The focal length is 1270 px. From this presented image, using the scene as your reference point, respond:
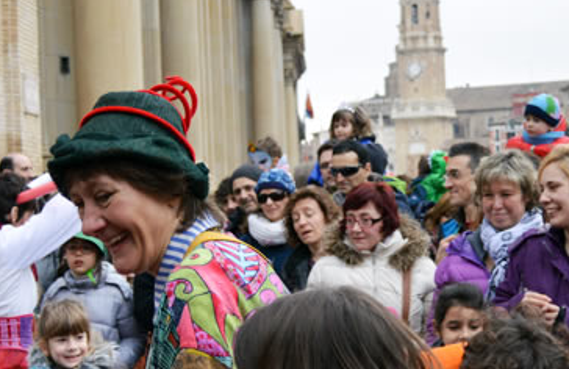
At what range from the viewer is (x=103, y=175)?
338cm

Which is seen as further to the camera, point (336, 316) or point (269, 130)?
point (269, 130)

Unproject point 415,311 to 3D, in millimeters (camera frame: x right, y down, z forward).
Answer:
(814, 794, 7894)

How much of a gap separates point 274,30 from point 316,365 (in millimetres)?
48686

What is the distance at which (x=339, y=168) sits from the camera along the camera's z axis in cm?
1101

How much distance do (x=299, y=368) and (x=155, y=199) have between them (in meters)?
0.99

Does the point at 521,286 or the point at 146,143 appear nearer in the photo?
the point at 146,143

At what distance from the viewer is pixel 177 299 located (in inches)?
125

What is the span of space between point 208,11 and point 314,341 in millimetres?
32024

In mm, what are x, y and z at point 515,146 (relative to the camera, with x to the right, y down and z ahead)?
(1781, -295, 9822)

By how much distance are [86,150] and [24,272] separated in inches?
163

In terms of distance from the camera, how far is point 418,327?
794cm

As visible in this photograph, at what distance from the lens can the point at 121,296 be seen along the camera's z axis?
8.59 metres

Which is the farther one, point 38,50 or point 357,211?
point 38,50

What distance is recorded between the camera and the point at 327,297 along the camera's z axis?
267 cm

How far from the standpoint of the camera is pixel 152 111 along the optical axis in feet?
11.3

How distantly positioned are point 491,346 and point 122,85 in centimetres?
1549

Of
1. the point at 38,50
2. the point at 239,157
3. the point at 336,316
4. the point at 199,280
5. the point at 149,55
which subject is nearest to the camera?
the point at 336,316

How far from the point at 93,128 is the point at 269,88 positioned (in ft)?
140

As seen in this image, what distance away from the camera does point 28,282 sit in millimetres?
7421

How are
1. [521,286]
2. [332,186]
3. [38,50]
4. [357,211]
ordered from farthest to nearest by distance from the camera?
[38,50], [332,186], [357,211], [521,286]

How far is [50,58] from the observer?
22.2 meters

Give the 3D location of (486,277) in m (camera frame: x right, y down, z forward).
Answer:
(1.23, 0.56, 7.69)
